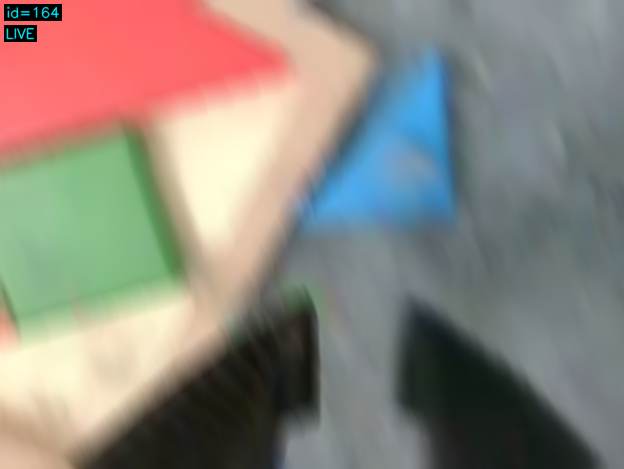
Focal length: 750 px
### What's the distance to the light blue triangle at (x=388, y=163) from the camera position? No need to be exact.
Approximately 6 inches.

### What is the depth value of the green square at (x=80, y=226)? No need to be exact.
Approximately 6 inches.

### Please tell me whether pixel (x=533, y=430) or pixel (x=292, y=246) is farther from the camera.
Pixel (x=292, y=246).

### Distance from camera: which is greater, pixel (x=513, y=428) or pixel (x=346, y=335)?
Pixel (x=346, y=335).

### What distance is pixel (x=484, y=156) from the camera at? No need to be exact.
Approximately 7 inches.

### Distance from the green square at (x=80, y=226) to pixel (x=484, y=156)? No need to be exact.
Approximately 3 inches.

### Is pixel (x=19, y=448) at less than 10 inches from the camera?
Yes.

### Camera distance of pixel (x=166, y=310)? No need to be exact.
Approximately 7 inches.

